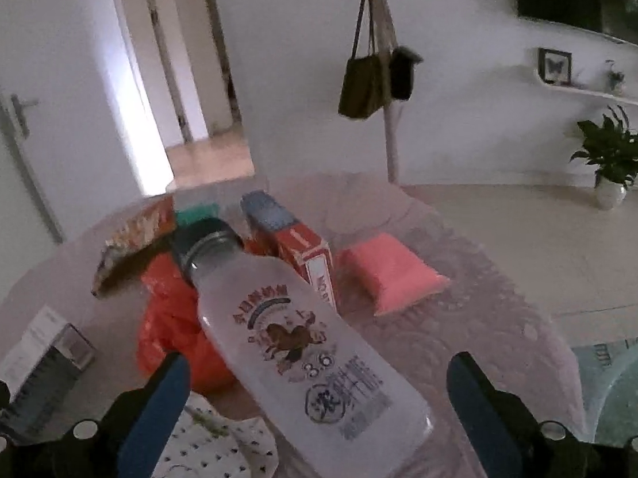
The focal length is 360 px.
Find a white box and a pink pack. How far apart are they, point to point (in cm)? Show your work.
White box: at (40, 375), depth ≈ 18.5 cm
Pink pack: at (392, 272), depth ≈ 21.9 cm
Offset in the image plane ≈ 25.7 cm
Depth offset = 21.9 - 18.5 = 3.4 cm
Straight-line distance = √(offset in the image plane² + depth offset²) = √(25.7² + 3.4²) = 25.9 cm
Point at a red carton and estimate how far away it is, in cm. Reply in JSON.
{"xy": [302, 251], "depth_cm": 18.3}
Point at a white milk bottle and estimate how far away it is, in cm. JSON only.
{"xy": [299, 352], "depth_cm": 14.3}
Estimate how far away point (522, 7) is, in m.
1.045
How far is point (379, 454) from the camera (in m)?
0.121
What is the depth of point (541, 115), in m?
1.398
